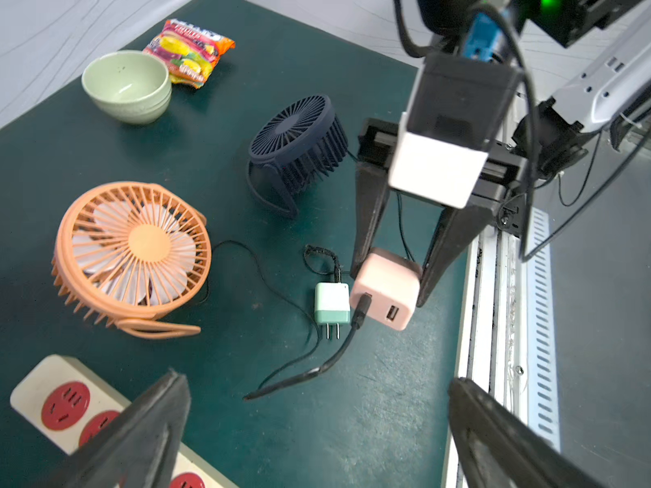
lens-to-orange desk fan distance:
25 centimeters
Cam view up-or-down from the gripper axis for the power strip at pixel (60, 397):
down
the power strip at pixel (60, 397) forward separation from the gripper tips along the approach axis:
10 centimeters
